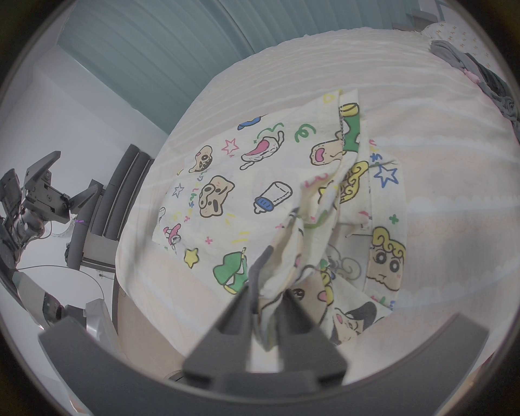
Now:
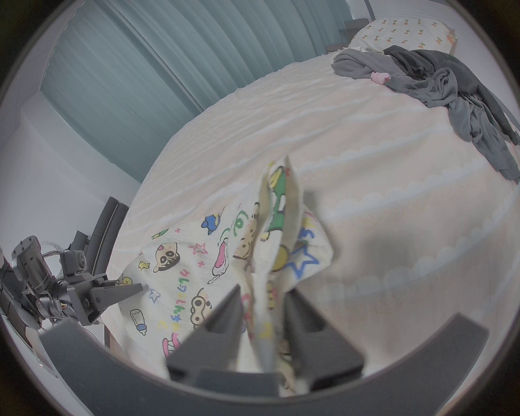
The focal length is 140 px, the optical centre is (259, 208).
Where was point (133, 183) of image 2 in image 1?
[157, 131]
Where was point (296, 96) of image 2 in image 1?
[415, 57]
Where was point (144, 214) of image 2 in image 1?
[213, 130]
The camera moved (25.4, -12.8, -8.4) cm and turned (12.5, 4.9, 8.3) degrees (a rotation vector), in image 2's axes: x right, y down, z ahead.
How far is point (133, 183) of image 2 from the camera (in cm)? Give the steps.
Same point in image 1: (157, 131)
Lens distortion: too large to triangulate
Depth by eye ≈ 176.0 cm
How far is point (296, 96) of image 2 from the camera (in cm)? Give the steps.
Same point in image 1: (415, 57)
Lens distortion: too large to triangulate
Depth by eye ≈ 32.0 cm
